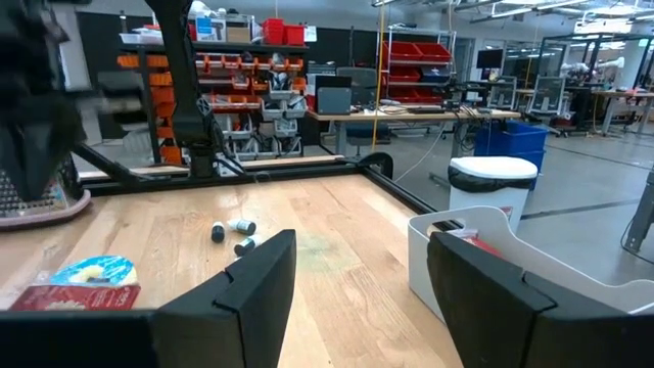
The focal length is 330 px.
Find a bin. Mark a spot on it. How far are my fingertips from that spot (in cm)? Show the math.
Where the fingertips would meet: pixel (361, 244), depth ≈ 10.9 cm
Bin: pixel (492, 180), depth ≈ 161.7 cm
Ahead = object depth - fingertip depth = 161.7 - 10.9 = 150.8 cm
Right of the fingertips ≈ 78.3 cm
Down from the fingertips ≈ -5.2 cm
Straight-line distance = sqrt(ahead^2 + right^2 + down^2) = sqrt(150.8^2 + 78.3^2 + (-5.2)^2) = 170.0 cm
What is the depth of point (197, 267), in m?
0.42
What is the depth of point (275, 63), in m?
2.07
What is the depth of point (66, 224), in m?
0.52
